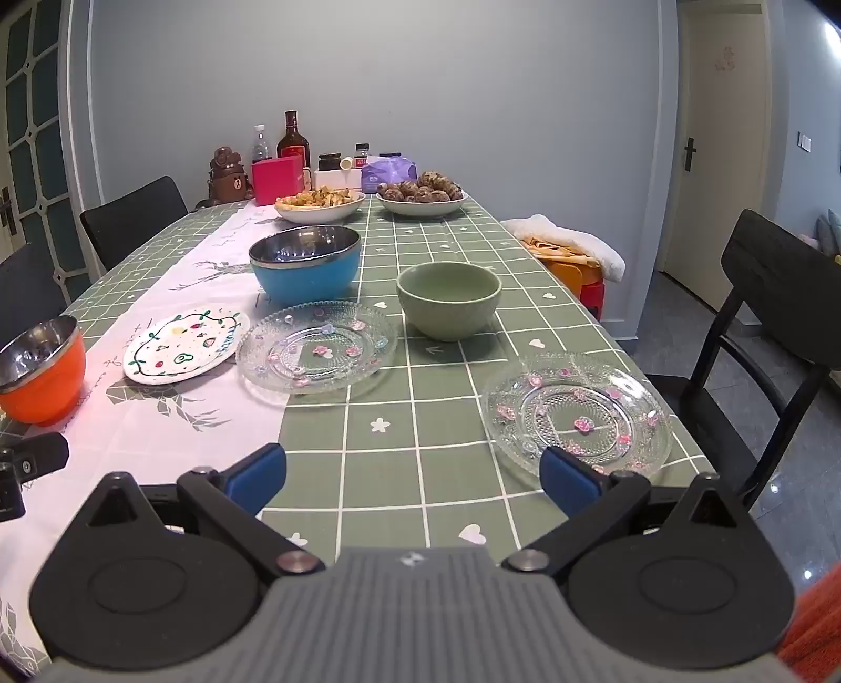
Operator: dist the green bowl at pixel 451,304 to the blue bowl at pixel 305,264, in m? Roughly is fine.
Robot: Just about 0.15 metres.
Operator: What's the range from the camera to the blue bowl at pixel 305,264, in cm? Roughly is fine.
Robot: It's 37 centimetres away.
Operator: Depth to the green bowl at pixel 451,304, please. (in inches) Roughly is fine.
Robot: I'd say 13 inches.
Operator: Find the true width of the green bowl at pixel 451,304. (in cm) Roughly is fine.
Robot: Around 9 centimetres across.
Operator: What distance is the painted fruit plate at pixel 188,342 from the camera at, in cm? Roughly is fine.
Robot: Estimated at 36 centimetres.
